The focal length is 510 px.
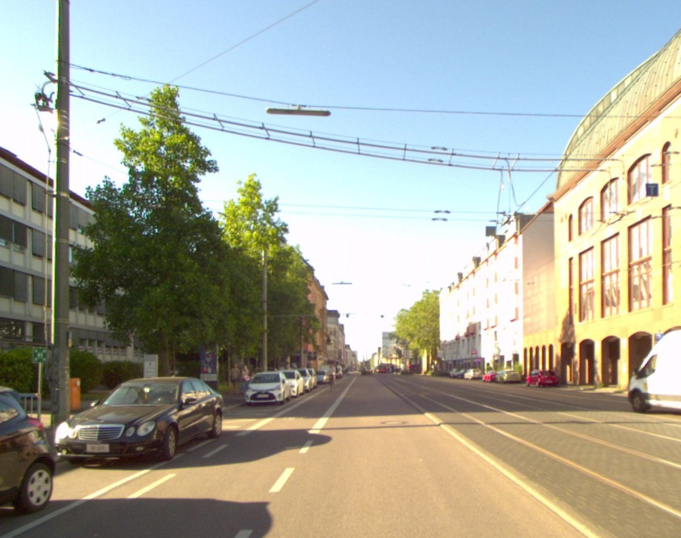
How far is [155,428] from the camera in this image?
862 cm

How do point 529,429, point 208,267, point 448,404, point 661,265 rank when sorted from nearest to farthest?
point 529,429, point 448,404, point 208,267, point 661,265

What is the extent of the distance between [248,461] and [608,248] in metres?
33.5

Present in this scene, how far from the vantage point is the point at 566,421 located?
12859mm

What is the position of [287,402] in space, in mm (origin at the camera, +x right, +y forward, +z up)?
(-2507, 24322, -6566)

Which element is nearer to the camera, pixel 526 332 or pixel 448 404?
pixel 448 404

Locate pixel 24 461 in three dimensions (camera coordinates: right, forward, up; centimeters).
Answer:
(-346, 562, -215)

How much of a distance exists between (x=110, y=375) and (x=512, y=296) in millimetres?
41372

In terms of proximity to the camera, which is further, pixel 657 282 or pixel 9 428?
pixel 657 282

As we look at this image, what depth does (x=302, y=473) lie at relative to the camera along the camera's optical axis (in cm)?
774

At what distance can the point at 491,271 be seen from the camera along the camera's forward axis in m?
66.7

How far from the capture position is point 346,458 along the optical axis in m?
8.86

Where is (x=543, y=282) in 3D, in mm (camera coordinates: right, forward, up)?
(21673, 52703, -1530)

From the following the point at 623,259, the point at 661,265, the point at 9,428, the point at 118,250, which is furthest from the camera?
the point at 623,259

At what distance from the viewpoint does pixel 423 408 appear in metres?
17.8

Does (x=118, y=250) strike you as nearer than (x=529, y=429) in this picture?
No

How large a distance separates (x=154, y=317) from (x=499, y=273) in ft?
160

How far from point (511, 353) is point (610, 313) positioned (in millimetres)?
23467

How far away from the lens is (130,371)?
30210 millimetres

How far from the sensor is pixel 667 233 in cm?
2755

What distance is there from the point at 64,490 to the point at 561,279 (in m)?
41.9

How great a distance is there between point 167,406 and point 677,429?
11.6 m

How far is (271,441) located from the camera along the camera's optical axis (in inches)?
447
